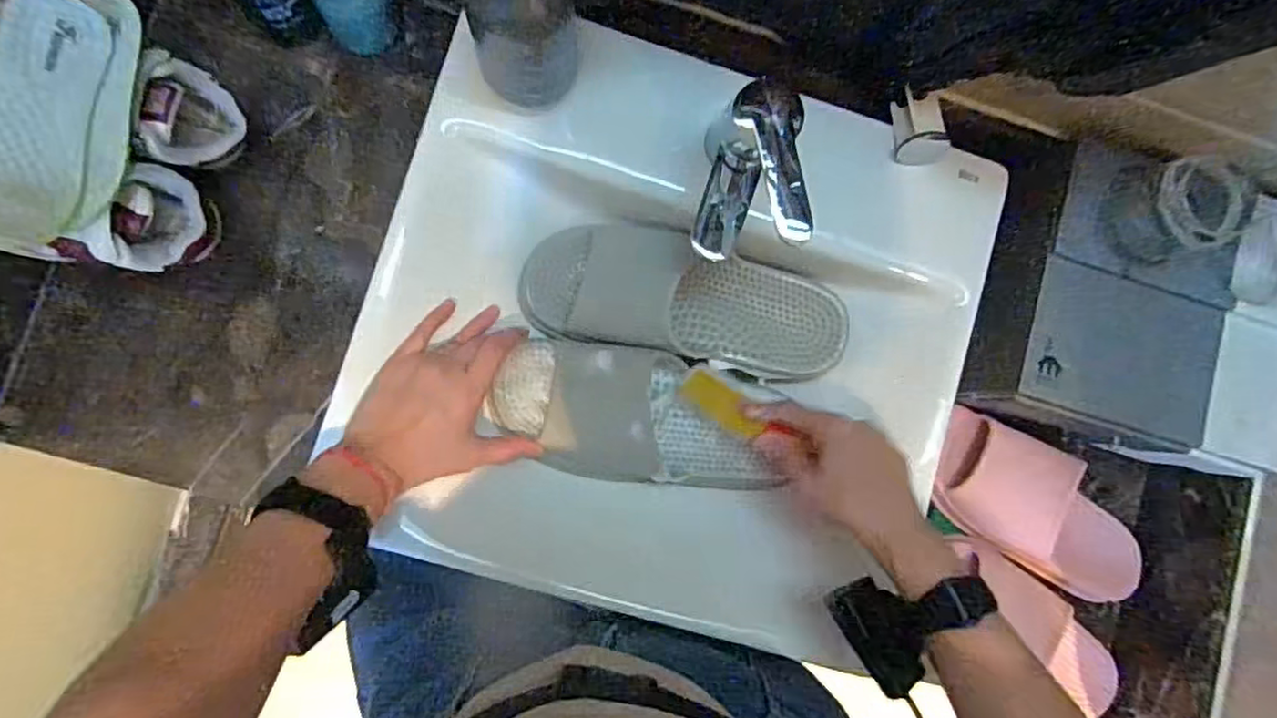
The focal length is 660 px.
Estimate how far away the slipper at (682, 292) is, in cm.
53.6
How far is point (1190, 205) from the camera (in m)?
0.494
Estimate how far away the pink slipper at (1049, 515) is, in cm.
63.0
